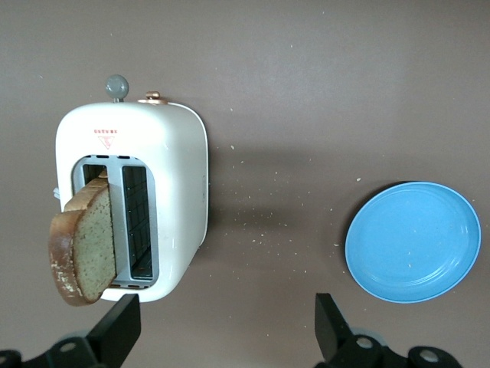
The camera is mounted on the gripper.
- To get the bread slice located at (x=85, y=245) more centred, should the arm rotate the camera a bit left?
- yes
- If only the right half of the picture were blacked out, would the bread slice located at (x=85, y=245) be mostly blacked out too?
- no
- To group a napkin with the white toaster located at (x=164, y=192), which side of the photo, left or right, should it be placed on?
- left
